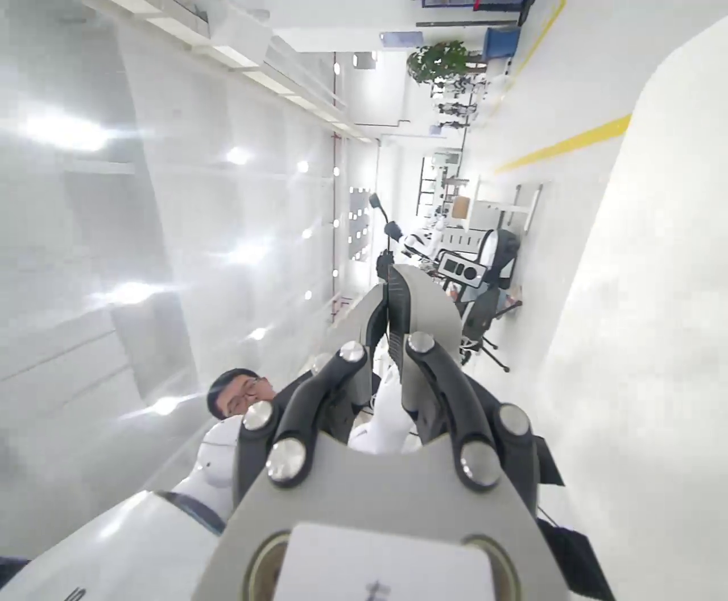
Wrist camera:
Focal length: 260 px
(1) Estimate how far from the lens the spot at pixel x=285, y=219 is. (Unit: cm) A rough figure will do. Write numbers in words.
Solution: Five hundred fifty-nine centimetres
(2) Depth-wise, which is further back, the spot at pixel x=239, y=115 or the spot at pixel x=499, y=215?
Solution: The spot at pixel x=239, y=115
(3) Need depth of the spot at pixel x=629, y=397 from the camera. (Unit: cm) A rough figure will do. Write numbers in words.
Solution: Twenty-nine centimetres
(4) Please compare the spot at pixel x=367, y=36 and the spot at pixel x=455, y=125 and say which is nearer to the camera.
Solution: The spot at pixel x=367, y=36
